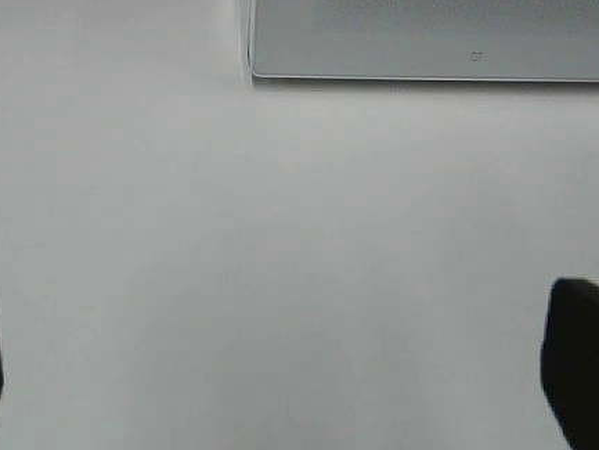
What's the depth to pixel (216, 389), in cm?
=> 37.5 cm.
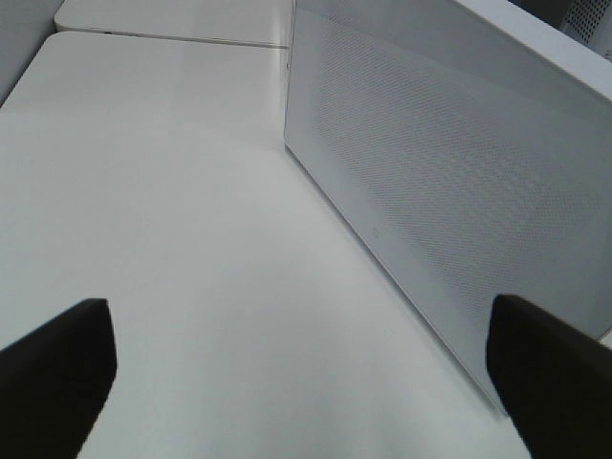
What's the depth to pixel (364, 45), in cm?
=> 34.9 cm.
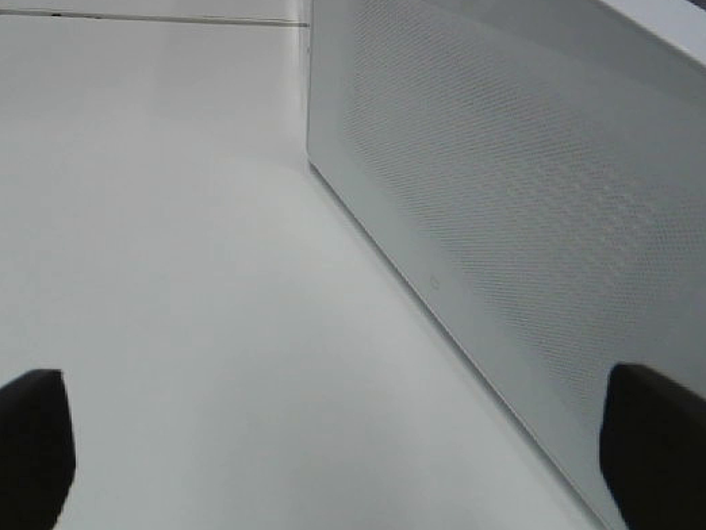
What's the depth to pixel (319, 99), in cm?
=> 46.8 cm.
